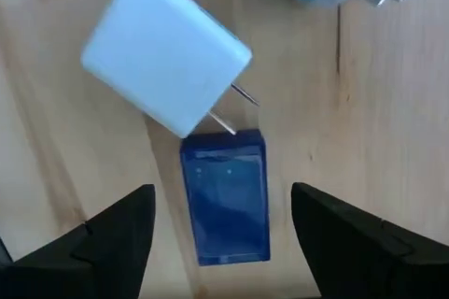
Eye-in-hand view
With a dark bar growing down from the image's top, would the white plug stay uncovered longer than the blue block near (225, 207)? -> no
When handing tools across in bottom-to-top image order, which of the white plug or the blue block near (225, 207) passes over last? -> the white plug
